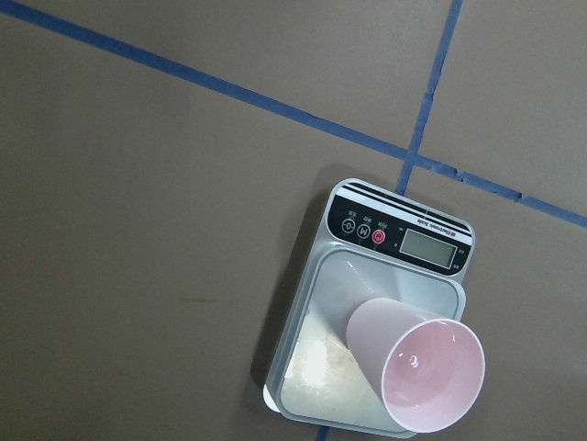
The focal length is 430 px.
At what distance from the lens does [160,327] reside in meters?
0.345

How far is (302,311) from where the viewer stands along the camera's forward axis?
0.338 m

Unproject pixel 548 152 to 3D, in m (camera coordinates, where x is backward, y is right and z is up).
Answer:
(-0.420, 0.250, 0.070)

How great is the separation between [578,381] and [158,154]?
1.641 ft

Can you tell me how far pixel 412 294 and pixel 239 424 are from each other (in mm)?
188

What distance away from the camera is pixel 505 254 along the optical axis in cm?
42.3

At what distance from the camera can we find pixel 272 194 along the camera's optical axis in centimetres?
35.4

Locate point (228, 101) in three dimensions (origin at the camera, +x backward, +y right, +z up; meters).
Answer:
(-0.335, -0.051, 0.095)

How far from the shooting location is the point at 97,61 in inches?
12.12

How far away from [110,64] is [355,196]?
211 millimetres

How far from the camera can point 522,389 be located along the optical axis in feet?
1.484

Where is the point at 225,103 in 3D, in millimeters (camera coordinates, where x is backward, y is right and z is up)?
(-335, -54, 94)

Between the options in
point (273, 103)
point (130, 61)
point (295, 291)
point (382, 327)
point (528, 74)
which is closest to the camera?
point (382, 327)

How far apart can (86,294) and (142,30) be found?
0.202 metres

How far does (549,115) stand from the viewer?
0.414 m

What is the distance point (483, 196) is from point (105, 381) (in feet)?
1.218

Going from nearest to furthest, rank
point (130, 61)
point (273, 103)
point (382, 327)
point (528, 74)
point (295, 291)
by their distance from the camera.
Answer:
point (382, 327)
point (130, 61)
point (273, 103)
point (295, 291)
point (528, 74)

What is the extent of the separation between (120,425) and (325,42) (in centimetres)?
35.4

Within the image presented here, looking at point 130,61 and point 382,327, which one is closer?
point 382,327

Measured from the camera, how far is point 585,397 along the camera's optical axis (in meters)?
0.478

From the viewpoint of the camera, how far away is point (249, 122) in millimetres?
342

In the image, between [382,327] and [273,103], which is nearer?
[382,327]

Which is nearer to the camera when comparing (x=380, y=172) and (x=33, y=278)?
(x=33, y=278)
